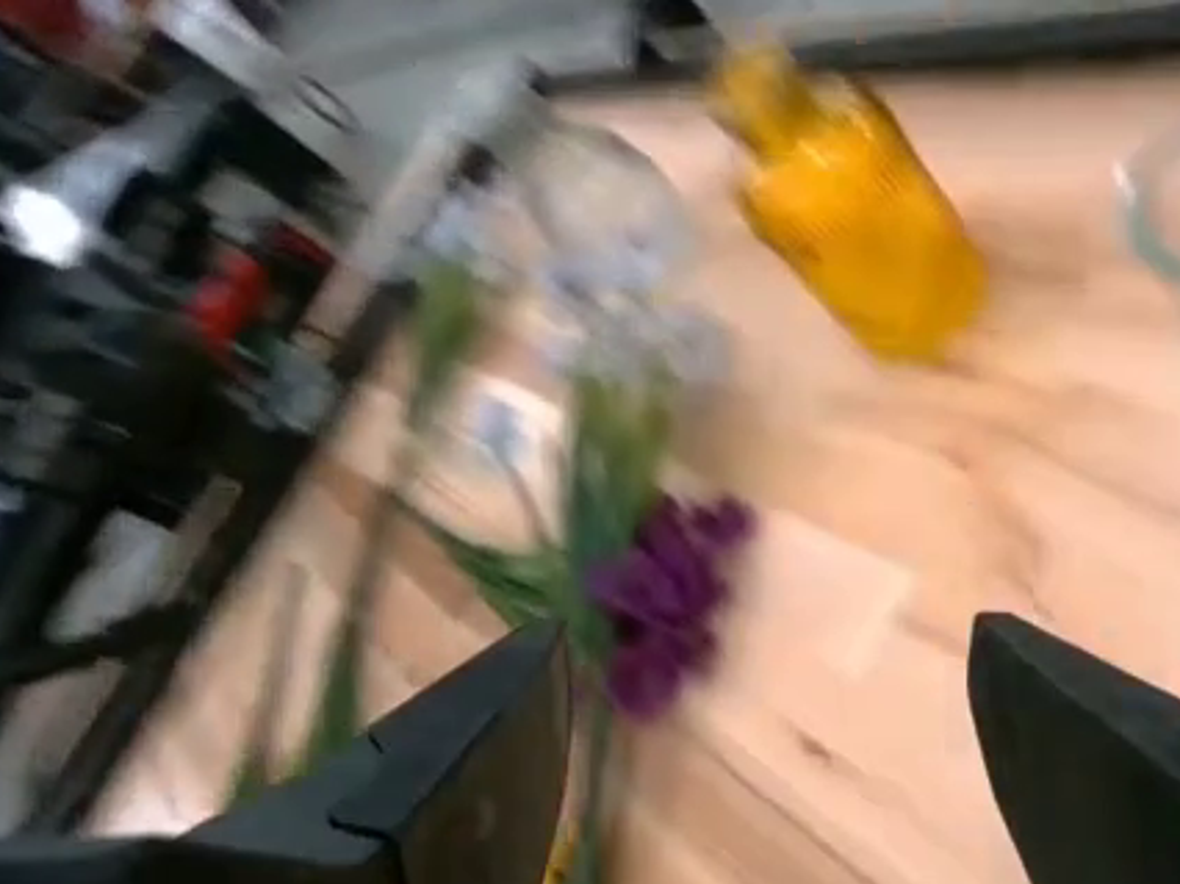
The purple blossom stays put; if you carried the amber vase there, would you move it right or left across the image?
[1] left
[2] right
[1]
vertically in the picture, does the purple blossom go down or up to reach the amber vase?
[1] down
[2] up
[2]
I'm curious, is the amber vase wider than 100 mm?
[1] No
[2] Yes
[1]
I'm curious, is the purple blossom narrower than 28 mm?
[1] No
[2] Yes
[1]
